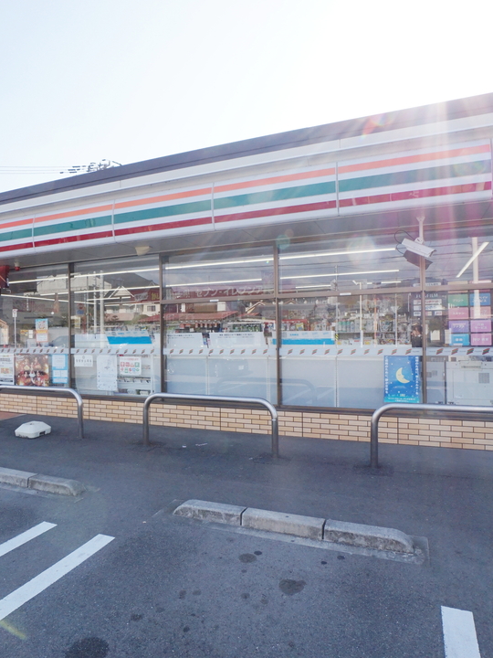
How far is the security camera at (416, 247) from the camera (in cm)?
468.9
